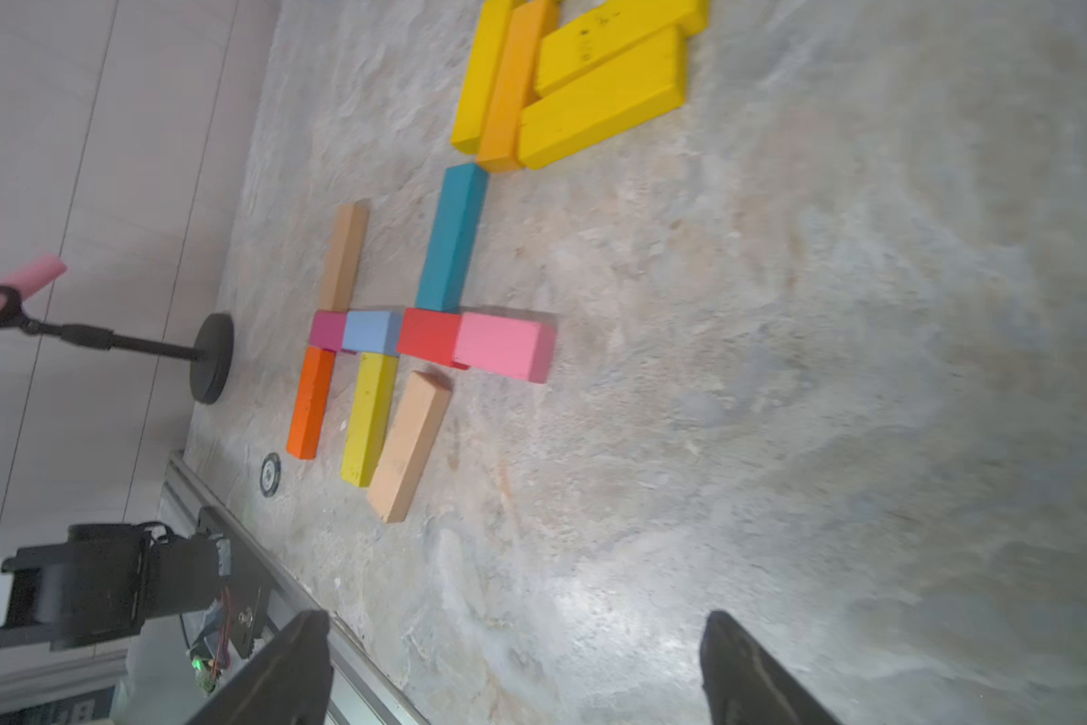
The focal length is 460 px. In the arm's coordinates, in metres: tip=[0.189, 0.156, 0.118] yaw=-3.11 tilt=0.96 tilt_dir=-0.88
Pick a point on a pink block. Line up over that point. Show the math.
Pink block: pixel (503, 346)
Where the gripper would land: (702, 566)
Error right in the picture ≈ -0.089 m
Error up in the picture ≈ 0.096 m
Picture right, in the arm's axes = (cos(yaw), sin(yaw)) = (cos(-3.11), sin(-3.11)) = (-1.000, -0.032)
Picture up, in the arm's axes = (-sin(yaw), cos(yaw)) = (0.032, -1.000)
Move = error right × picture right + error up × picture up = -0.089 × (-1.000, -0.032) + 0.096 × (0.032, -1.000) = (0.092, -0.093) m
New position = tip + move = (0.189, 0.156) + (0.092, -0.093) = (0.281, 0.063) m
Distance to move = √(0.092² + (-0.093)²) = 0.131 m
Lined up before the move (within 0.02 m)? 0.131 ≥ 0.02, so no
